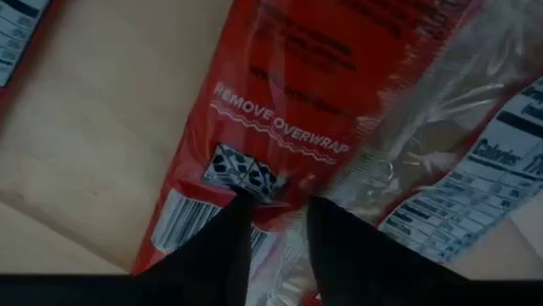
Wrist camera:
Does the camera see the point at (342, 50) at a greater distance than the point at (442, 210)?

No.

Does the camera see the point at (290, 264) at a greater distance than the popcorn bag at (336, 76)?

Yes.

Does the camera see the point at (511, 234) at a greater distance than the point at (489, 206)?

Yes.

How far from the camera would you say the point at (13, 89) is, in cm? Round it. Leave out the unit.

11

